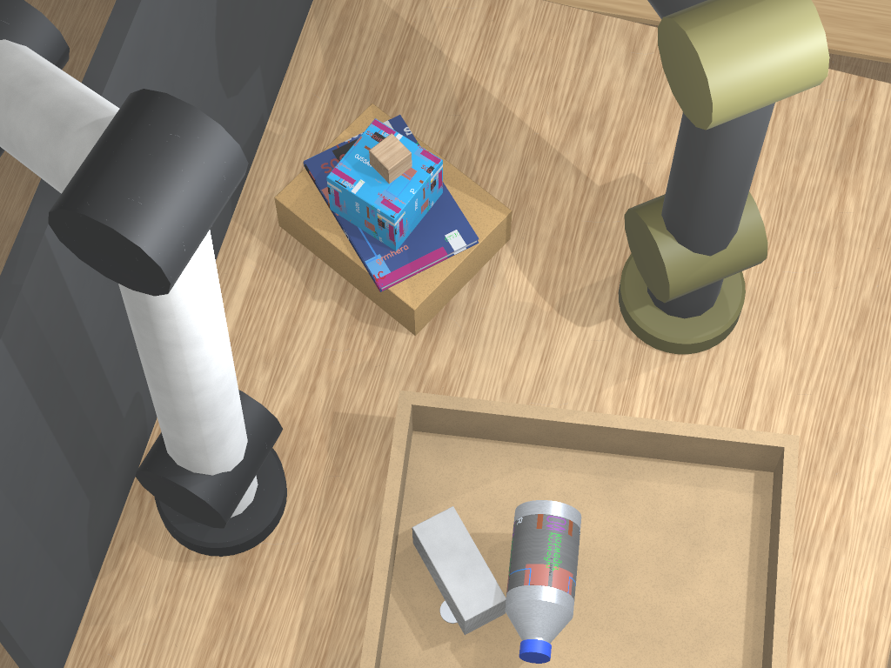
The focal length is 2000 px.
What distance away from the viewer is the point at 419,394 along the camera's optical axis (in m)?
2.00

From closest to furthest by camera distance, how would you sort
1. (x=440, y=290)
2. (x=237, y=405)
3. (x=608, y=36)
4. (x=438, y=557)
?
(x=237, y=405) → (x=438, y=557) → (x=440, y=290) → (x=608, y=36)

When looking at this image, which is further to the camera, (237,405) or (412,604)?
(412,604)

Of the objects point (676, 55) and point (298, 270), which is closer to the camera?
point (676, 55)

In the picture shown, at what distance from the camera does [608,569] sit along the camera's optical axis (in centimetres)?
199.9

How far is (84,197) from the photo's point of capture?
1.37 m

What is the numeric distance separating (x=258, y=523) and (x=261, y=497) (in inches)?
1.08

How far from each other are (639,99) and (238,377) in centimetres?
54.8

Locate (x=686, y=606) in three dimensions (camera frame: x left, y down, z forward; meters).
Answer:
(-0.240, 0.271, 1.983)

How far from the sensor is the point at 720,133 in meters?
1.73

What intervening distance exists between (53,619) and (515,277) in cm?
61.0

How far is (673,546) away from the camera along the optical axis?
200.9 cm

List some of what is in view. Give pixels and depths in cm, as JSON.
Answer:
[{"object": "bottle", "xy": [542, 574], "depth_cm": 190.3}, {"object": "cube", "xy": [390, 158], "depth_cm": 199.3}]

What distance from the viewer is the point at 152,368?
164.5 centimetres

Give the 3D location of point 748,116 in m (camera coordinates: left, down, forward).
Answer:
(-0.259, -0.185, 1.702)

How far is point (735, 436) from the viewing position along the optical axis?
77.97 inches

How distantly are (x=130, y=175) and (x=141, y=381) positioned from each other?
2.040ft

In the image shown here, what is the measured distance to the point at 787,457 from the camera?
6.467 ft
